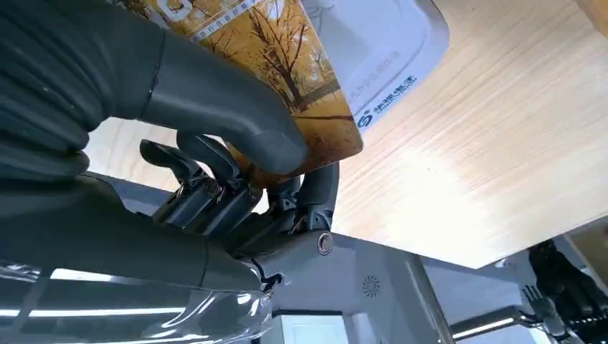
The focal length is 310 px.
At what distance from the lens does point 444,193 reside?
0.990ft

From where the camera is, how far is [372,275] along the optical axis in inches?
56.87

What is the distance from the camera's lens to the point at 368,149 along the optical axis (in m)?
0.228

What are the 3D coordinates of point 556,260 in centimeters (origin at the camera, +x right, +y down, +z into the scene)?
(141.9, 48.6, 173.0)

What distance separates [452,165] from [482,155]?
2.6cm

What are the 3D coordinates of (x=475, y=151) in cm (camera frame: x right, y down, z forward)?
(14.3, -1.9, 25.8)

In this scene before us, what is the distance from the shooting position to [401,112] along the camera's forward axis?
0.206m

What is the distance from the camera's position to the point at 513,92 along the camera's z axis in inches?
8.33

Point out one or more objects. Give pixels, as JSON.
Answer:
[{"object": "card", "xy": [276, 68]}]

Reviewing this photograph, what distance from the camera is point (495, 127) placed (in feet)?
0.783

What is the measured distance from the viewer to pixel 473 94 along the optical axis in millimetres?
206

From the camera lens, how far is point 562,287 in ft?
5.278
